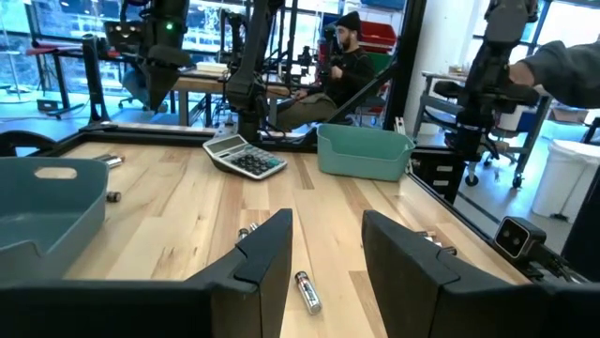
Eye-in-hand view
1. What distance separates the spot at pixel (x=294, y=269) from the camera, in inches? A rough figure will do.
Around 14in
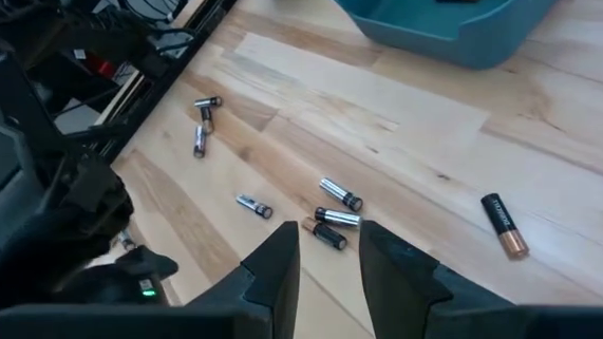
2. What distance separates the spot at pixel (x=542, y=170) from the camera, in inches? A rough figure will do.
Around 11in
